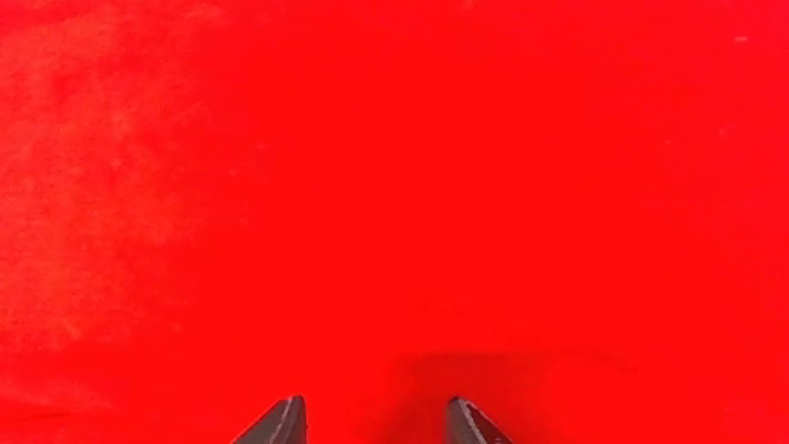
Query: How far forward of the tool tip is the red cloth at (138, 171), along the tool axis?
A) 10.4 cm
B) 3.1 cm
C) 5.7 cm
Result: C
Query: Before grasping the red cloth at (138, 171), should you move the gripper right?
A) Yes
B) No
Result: B
